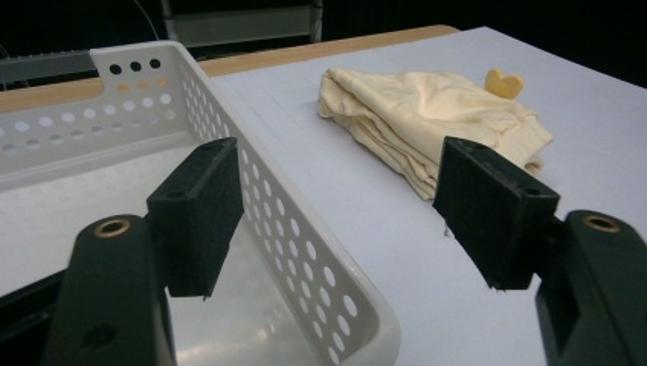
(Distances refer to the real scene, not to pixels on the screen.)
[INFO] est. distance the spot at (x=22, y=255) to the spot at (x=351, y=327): 21.8 centimetres
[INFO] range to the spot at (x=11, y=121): 24.3 centimetres
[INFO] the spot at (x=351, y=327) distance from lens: 13.3 centimetres
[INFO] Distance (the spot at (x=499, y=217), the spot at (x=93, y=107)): 30.4 centimetres
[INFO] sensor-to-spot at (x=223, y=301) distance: 19.7 centimetres
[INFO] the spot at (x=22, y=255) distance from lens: 21.0 centimetres
